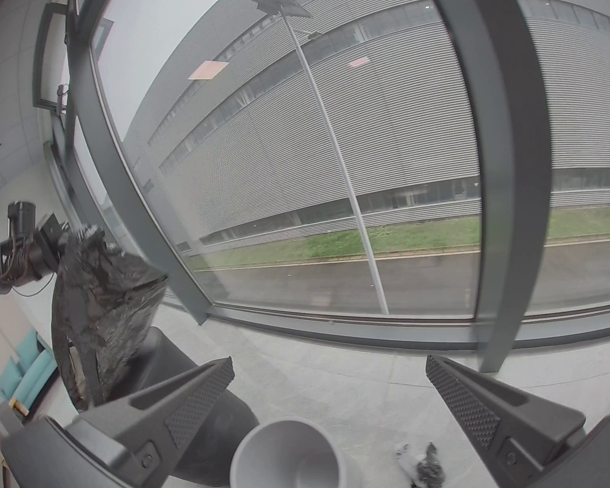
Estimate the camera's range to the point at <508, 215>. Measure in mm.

230

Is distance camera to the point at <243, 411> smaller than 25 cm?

no

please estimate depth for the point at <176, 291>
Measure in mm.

1124

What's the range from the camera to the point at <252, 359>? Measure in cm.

81.8

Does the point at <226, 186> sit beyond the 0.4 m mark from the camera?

yes

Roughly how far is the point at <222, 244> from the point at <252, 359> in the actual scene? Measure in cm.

51.4

